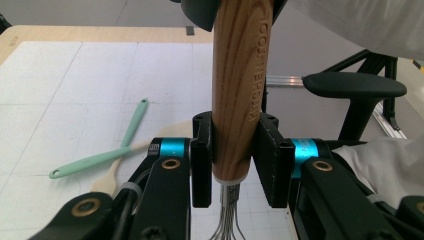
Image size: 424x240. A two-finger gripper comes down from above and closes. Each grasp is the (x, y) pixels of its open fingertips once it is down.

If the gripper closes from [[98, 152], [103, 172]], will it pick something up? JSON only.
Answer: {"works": true}

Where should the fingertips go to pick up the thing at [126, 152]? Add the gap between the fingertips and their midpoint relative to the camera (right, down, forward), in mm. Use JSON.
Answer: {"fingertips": [[95, 153], [102, 173]], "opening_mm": 36, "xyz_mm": [-162, 62, 308]}

